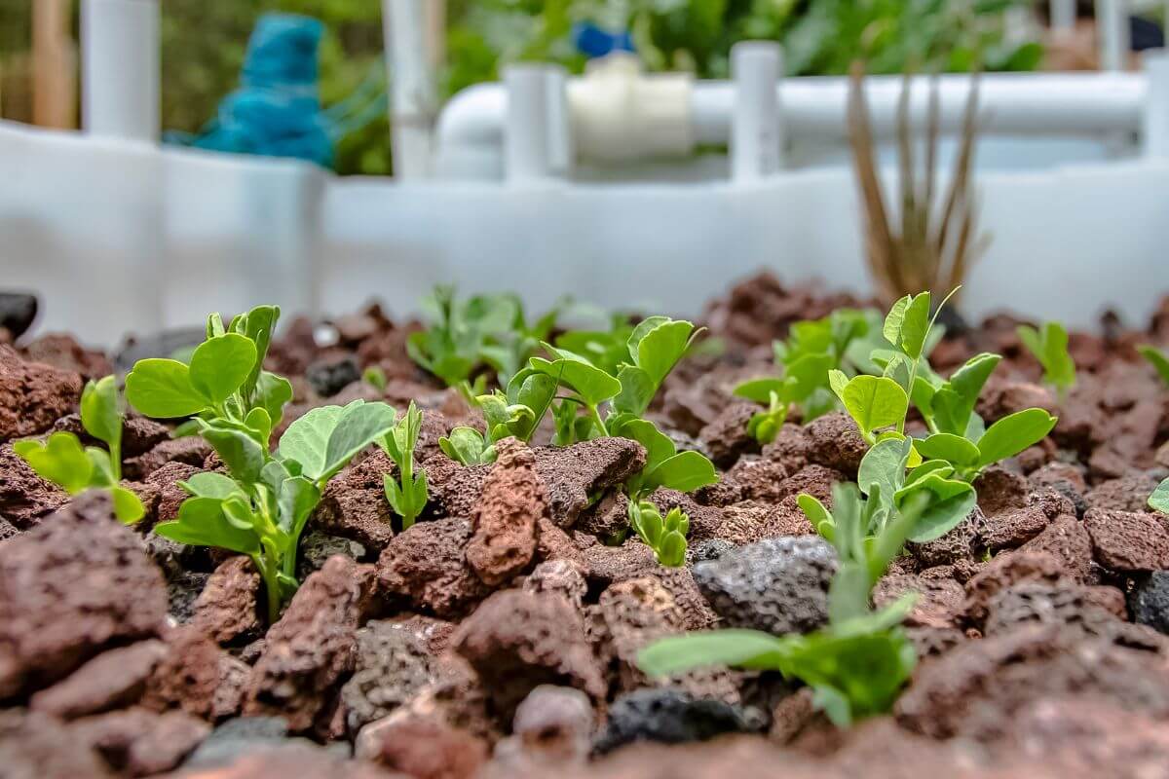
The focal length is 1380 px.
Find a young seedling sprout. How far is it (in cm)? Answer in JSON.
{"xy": [88, 459], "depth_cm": 37.7}
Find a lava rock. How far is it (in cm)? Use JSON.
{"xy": [670, 720], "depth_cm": 33.6}
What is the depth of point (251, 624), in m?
0.374
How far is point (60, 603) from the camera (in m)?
0.335
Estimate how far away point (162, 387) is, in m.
0.399
